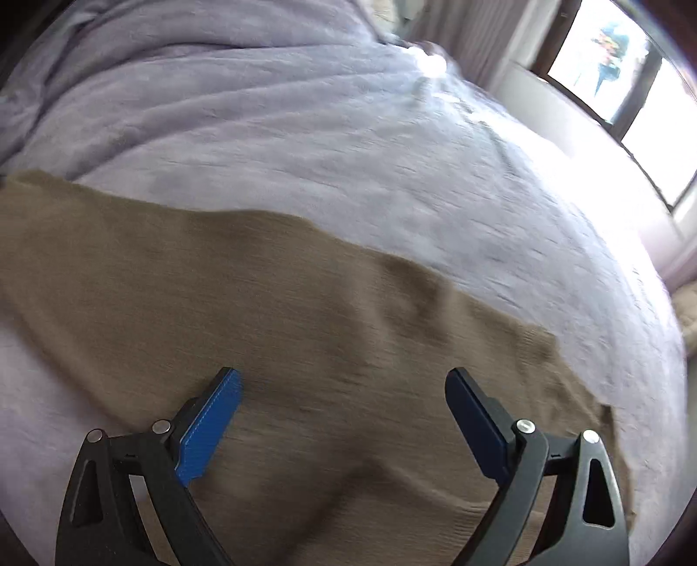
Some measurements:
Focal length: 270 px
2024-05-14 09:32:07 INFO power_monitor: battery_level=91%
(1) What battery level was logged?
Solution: The logged battery level was 91%.
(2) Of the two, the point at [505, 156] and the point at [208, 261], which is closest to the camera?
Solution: The nearer one is the point at [208, 261].
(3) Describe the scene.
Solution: A brown garment with a sleeve stretched out to the left lies on a pale lilac-grey, plush-looking cover. Two dark gripper fingers with blue pads reach in from the bottom of the view. Bright light comes through a dark-framed window at the upper right.
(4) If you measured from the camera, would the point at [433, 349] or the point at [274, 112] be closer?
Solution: The point at [433, 349] is in front.
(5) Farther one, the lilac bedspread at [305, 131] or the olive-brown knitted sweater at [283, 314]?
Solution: It would be the lilac bedspread.
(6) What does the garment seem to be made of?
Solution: Soft knitted fabric
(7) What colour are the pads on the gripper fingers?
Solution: Blue
